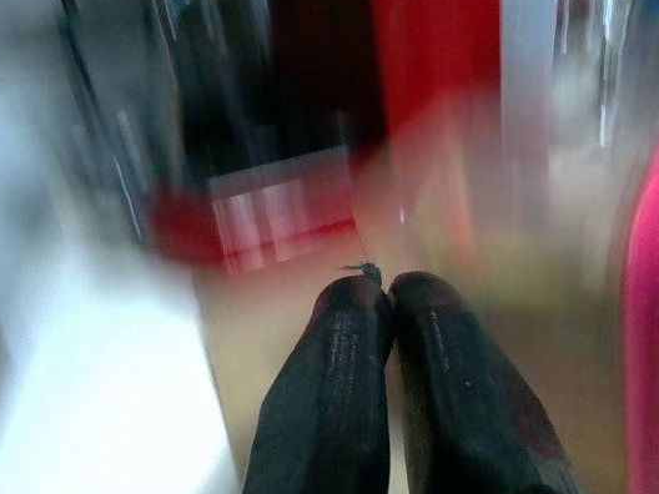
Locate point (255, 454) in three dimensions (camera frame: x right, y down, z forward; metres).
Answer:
(-0.009, 0.025, 0.062)

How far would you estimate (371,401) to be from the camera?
64 millimetres

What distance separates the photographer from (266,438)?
6.2 cm

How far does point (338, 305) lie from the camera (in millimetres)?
79

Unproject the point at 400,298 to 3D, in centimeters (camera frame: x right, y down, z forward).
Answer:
(1.2, 0.9, 8.7)

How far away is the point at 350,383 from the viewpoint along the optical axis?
0.064 m

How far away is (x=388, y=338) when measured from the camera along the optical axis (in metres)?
0.080

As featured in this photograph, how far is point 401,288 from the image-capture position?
0.089m

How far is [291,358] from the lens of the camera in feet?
0.242

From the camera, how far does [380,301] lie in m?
0.085

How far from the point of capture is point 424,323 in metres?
0.075

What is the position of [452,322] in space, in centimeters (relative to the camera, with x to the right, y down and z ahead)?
(1.8, 1.1, 7.4)
